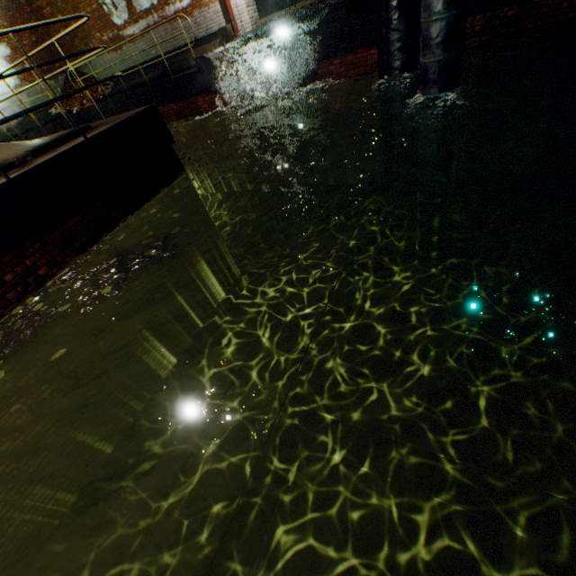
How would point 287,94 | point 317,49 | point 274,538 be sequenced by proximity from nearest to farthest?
point 274,538, point 317,49, point 287,94

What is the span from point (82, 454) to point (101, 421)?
1.75ft

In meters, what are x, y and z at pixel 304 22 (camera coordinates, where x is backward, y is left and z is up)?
(-9.41, -0.54, 8.66)

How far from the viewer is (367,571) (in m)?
4.13

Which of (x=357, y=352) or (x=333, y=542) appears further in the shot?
(x=357, y=352)

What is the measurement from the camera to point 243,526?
4.77 metres

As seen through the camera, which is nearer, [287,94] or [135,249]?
[135,249]

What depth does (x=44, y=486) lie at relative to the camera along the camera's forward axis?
4484mm

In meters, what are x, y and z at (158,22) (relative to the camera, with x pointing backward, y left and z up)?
(-10.89, 4.88, 10.06)

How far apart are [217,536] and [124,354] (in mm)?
3463

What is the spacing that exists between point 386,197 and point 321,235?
7.81 feet

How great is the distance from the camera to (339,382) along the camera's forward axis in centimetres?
615

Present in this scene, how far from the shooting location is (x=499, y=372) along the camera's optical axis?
5453 millimetres

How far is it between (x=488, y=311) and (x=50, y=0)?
19.9 meters

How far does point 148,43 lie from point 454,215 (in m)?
13.4

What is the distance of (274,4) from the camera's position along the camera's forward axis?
11820 millimetres

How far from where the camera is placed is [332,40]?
725 centimetres

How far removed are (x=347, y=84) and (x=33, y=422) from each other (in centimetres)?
998

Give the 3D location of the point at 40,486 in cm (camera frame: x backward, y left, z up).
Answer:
(-443, 382, -306)

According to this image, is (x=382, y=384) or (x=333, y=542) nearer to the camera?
(x=333, y=542)

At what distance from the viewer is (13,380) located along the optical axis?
13.1 ft

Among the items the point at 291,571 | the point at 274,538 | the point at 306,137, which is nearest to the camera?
the point at 291,571

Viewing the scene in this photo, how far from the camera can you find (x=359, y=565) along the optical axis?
4.19 metres
